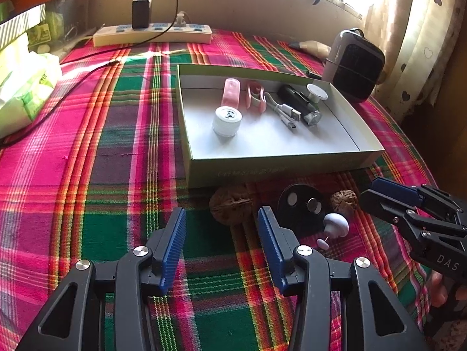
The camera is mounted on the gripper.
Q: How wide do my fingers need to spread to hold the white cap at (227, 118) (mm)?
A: I'd say 25mm.
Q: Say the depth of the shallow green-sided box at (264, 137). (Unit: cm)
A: It's 21.0cm away.
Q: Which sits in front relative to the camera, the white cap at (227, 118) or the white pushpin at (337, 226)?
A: The white pushpin, by the look of it.
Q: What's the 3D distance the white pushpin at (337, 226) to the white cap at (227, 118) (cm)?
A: 13.7cm or so.
